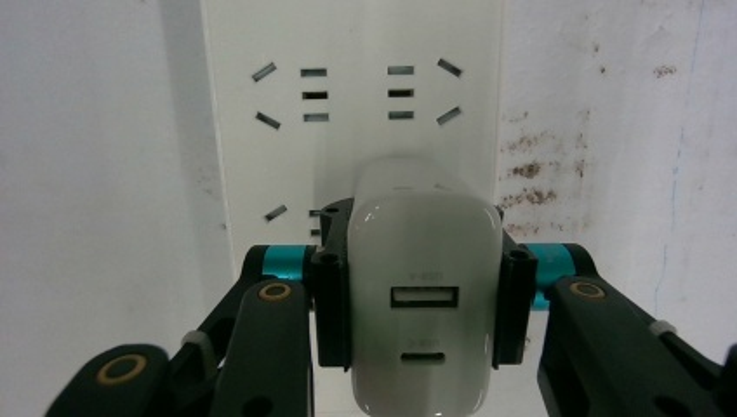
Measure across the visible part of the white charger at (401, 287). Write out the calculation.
Physical span: about 3.0 cm
Endpoints: (350, 287), (496, 287)
Span in the image = 496 - 350 = 146 px
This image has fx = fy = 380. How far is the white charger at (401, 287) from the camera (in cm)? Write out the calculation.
Depth = focal length * physical span / span in the image = 380 * 3.0 / 146 = 7.8 cm
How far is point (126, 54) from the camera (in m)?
0.13
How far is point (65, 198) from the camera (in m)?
0.14
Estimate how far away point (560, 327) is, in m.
0.07
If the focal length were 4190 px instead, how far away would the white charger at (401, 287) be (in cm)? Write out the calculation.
Depth = focal length * physical span / span in the image = 4190 * 3.0 / 146 = 86.1 cm
